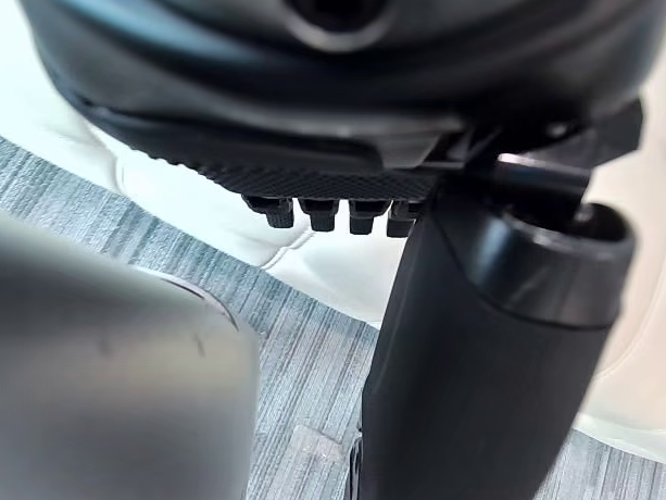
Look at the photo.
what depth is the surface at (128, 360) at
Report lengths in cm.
14.5cm
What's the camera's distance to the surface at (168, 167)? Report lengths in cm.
26.8cm
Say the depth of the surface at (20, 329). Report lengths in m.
0.158m
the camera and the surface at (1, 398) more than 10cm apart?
Yes
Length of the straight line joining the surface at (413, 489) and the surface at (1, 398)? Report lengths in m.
0.164m
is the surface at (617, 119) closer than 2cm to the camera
No
